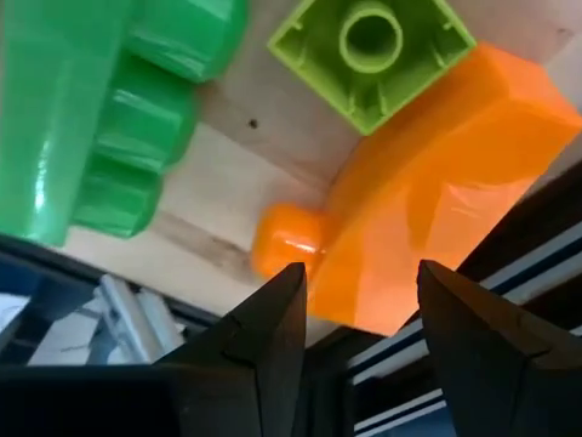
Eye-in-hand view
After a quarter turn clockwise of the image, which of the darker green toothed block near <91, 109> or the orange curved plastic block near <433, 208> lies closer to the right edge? the darker green toothed block
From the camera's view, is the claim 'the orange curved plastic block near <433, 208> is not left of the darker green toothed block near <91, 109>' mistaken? no
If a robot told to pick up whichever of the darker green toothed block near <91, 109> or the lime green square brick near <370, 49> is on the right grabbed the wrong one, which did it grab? the darker green toothed block
